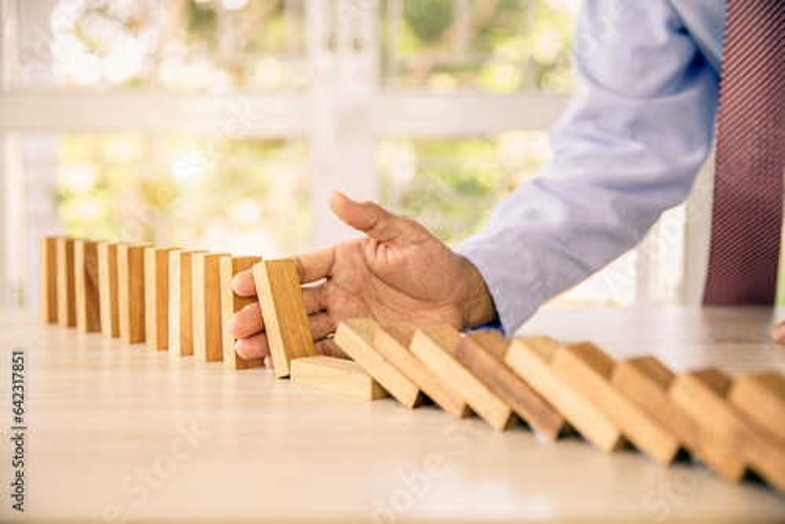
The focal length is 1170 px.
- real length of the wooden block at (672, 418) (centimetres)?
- 7.2 centimetres
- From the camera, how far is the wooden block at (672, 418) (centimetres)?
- 50.8 centimetres
